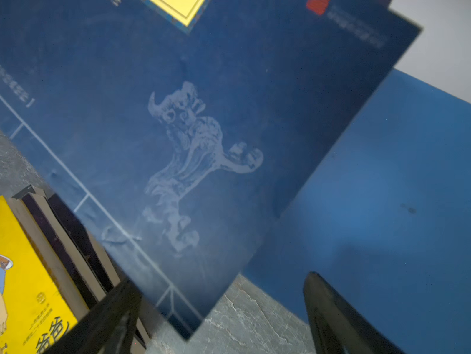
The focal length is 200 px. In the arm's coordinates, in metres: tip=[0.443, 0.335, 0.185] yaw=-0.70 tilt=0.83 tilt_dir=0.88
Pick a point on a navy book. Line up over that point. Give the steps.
Navy book: pixel (176, 111)
Where the gripper would land: (219, 284)
Gap right in the picture: about -0.018 m
Gap up in the picture: about 0.067 m
Picture right, in the arm's axes = (cos(yaw), sin(yaw)) = (cos(-0.70), sin(-0.70)) = (0.765, -0.644)
Picture up, in the arm's axes = (-sin(yaw), cos(yaw)) = (0.644, 0.765)
Move = gap right * picture right + gap up * picture up = -0.018 * (0.765, -0.644) + 0.067 * (0.644, 0.765) = (0.029, 0.063) m
Goal = tip + move = (0.443, 0.335) + (0.029, 0.063) = (0.472, 0.398) m
Length of the move = sqrt(0.029^2 + 0.063^2) = 0.069 m
Lined up before moving (within 0.02 m)? 0.069 >= 0.02, so no
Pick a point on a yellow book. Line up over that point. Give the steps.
Yellow book: pixel (3, 311)
Where the gripper would land: (219, 284)
Gap right in the picture: about -0.202 m
Gap up in the picture: about -0.035 m
Picture right, in the arm's axes = (cos(yaw), sin(yaw)) = (cos(-0.70), sin(-0.70)) = (0.765, -0.644)
Picture up, in the arm's axes = (-sin(yaw), cos(yaw)) = (0.644, 0.765)
Move = gap right * picture right + gap up * picture up = -0.202 * (0.765, -0.644) + (-0.035) * (0.644, 0.765) = (-0.177, 0.103) m
Goal = tip + move = (0.443, 0.335) + (-0.177, 0.103) = (0.266, 0.438) m
Length of the move = sqrt((-0.177)^2 + 0.103^2) = 0.205 m
Lined up before moving (within 0.02 m)? 0.205 >= 0.02, so no
